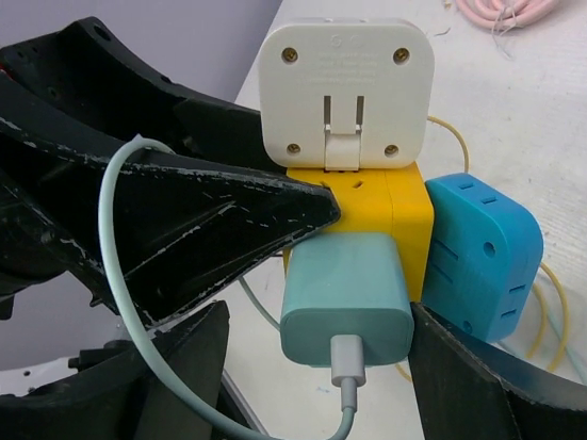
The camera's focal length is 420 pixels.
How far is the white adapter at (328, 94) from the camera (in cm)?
15.7
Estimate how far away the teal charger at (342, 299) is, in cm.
13.2
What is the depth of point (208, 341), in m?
0.123
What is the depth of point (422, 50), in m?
0.147
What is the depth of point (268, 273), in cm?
48.9
